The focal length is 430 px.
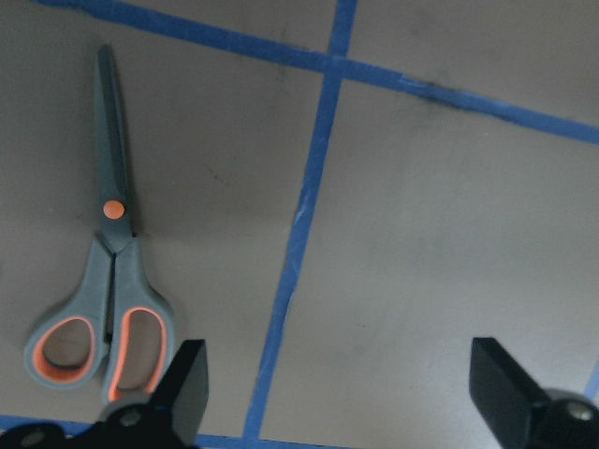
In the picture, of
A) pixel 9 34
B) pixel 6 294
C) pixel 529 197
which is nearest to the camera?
pixel 9 34

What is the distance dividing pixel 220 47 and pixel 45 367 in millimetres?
200

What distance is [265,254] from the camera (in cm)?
25.1

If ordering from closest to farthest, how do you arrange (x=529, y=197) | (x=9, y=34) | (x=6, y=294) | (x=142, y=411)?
(x=142, y=411) → (x=9, y=34) → (x=6, y=294) → (x=529, y=197)

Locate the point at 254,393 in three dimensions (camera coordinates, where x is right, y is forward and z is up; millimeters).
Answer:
(-31, 268, -106)

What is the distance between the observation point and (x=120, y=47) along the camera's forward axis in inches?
8.46

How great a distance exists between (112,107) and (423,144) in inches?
6.58

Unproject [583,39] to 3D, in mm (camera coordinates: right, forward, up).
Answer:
(158, 243, 104)

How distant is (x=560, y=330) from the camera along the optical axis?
0.29 m

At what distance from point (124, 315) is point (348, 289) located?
0.420 ft

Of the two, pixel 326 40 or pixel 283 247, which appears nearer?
pixel 326 40

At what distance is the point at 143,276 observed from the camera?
24.0 cm

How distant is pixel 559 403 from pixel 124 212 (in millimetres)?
206

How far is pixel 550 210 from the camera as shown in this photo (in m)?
0.27

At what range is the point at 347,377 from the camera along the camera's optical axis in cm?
27.4

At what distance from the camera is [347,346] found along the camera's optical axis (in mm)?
269

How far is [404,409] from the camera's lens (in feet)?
0.94

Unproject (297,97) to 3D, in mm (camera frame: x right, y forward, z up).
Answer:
(-3, 232, 67)

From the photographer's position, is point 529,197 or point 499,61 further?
point 529,197

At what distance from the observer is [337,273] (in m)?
0.26

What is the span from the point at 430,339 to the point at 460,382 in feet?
0.13

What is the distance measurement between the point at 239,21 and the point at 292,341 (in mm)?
182
